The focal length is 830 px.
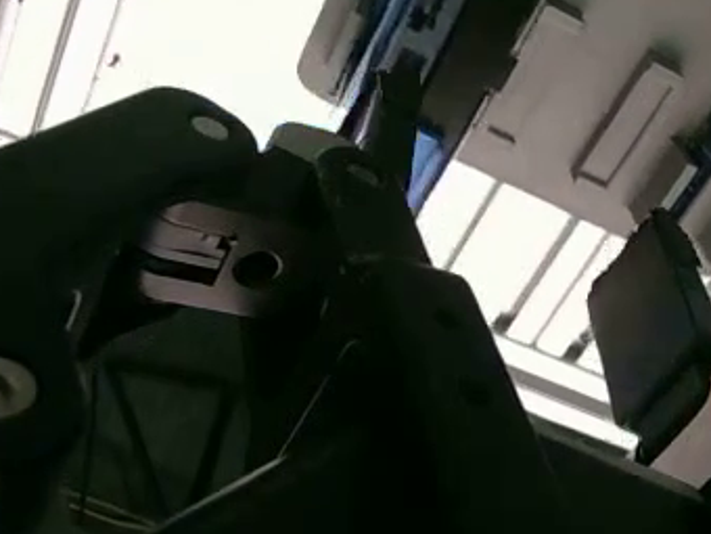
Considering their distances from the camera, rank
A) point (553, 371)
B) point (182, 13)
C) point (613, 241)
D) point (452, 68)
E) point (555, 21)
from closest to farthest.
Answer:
point (452, 68)
point (555, 21)
point (182, 13)
point (613, 241)
point (553, 371)

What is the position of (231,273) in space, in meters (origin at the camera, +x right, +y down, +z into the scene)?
(-0.015, 0.001, 0.105)

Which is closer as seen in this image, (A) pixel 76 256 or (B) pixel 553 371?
(A) pixel 76 256

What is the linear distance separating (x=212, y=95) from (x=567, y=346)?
0.657ft

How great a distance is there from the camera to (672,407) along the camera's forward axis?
0.389ft

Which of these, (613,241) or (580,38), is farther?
(613,241)

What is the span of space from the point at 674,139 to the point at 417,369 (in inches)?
11.16

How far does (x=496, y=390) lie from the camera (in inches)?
3.17

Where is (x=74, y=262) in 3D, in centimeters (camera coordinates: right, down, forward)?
(-2.6, 0.0, 8.2)

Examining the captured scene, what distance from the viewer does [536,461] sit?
0.074 metres

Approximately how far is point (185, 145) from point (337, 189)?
0.019m

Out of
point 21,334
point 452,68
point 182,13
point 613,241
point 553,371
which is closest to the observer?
point 21,334

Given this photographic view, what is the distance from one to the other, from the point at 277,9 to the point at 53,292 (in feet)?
0.872

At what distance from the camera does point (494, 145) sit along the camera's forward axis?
32.9cm

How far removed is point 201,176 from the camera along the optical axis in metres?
0.099

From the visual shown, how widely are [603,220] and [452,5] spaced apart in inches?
8.25

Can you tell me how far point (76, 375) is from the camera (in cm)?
6.9

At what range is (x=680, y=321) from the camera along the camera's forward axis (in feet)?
0.403

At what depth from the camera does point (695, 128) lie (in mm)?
324

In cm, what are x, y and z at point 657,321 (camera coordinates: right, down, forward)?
(4.9, 0.9, 12.9)

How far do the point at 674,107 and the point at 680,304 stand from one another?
0.221 meters

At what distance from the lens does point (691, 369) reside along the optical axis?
0.118 metres

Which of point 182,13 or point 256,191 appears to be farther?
point 182,13
